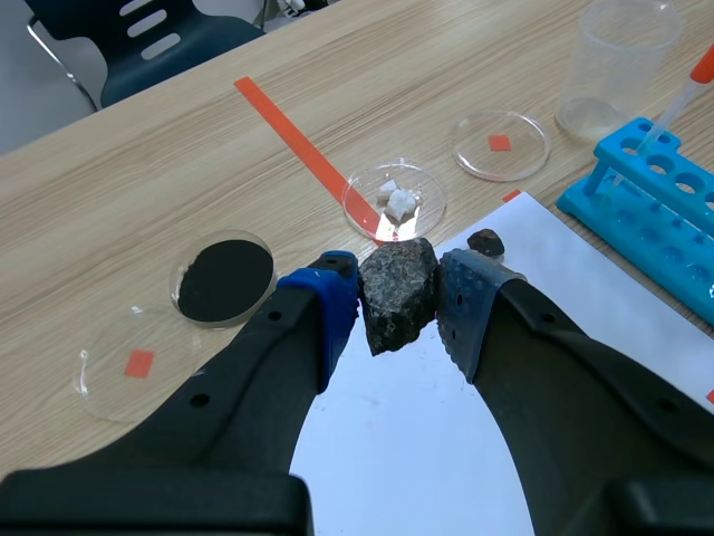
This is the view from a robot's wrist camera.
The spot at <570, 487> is 20.4 centimeters above the table.
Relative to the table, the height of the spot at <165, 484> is 24.9 centimeters.
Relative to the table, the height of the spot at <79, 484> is 25.0 centimeters.
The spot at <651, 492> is 24.2 centimeters above the table.
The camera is 30.4 centimeters above the table.
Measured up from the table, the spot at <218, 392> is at 22.9 centimeters.
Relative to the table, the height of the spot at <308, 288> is 20.5 centimeters.
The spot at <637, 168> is 7.2 centimeters above the table.
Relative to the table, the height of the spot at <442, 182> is 0.0 centimeters.
